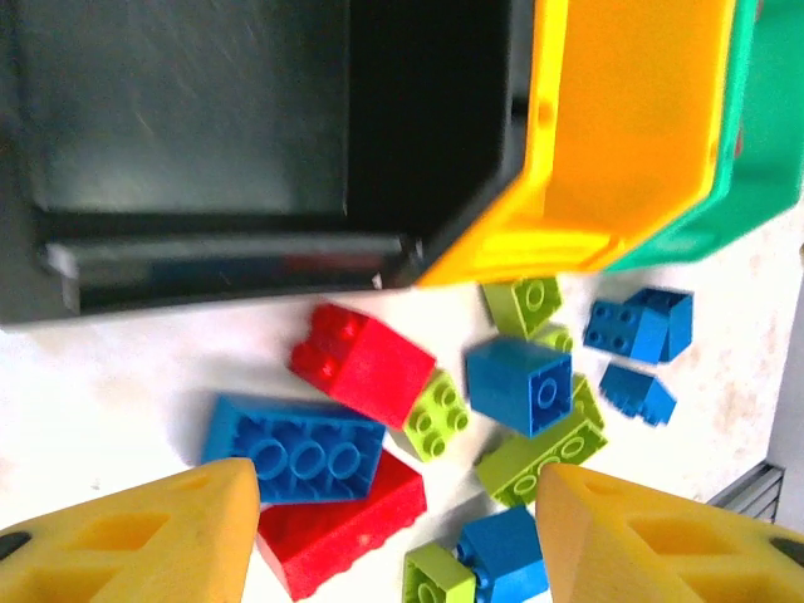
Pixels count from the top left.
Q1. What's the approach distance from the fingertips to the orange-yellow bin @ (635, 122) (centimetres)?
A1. Around 16.6 cm

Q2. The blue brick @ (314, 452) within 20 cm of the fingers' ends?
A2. Yes

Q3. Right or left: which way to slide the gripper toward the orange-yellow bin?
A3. Right

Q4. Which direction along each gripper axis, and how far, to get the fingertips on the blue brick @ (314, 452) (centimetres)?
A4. Left by 3.0 cm, then down by 5.6 cm, then forward by 6.9 cm

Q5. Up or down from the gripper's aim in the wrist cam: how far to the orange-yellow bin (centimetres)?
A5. Up by 4.9 cm

